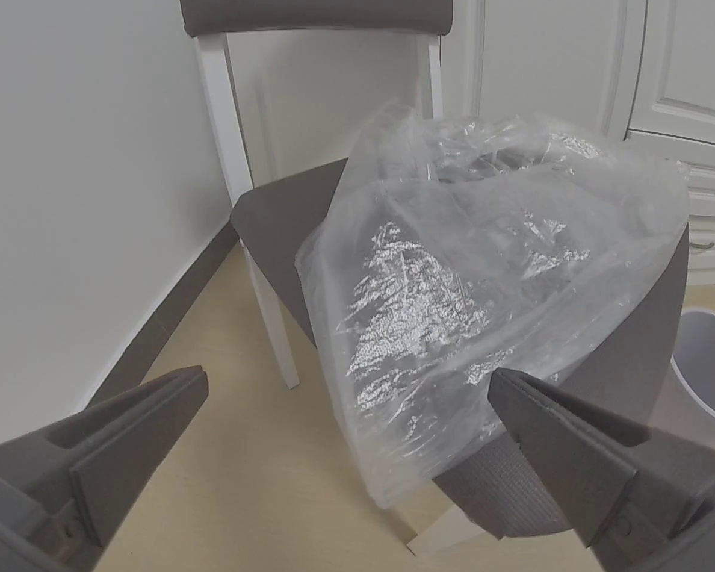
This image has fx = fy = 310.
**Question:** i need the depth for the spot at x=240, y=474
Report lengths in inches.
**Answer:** around 19 in

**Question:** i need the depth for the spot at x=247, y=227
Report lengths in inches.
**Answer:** around 11 in

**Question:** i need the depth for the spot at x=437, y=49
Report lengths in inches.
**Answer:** around 15 in

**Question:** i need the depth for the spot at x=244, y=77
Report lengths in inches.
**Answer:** around 19 in

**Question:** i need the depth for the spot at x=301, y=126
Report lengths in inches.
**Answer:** around 22 in

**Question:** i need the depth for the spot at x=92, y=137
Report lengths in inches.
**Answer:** around 16 in

